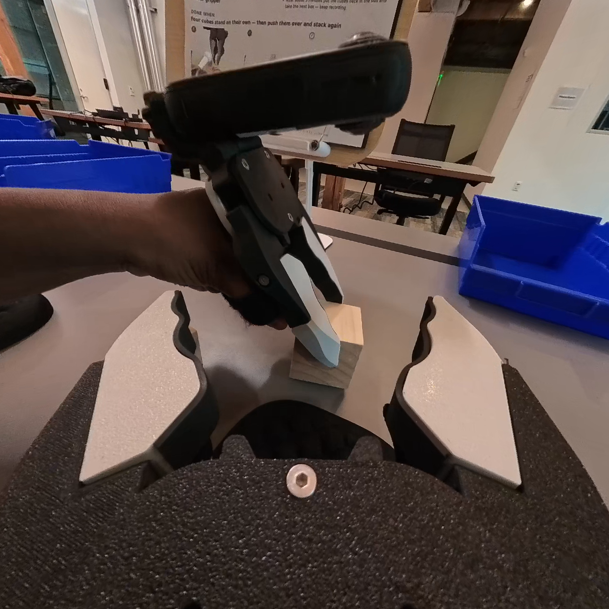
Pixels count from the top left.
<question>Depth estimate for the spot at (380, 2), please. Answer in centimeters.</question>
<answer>Approximately 27.7 centimeters.</answer>
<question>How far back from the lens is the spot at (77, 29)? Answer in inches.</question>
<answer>That's 163.7 inches.</answer>
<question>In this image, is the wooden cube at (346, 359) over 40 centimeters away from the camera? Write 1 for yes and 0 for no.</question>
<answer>0</answer>
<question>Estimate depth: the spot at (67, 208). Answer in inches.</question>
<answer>I'd say 5.1 inches.</answer>
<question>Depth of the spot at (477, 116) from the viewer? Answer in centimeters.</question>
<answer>It's 466.6 centimeters away.</answer>
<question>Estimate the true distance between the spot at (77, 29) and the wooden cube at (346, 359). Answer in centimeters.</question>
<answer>They're about 707.2 centimeters apart.</answer>
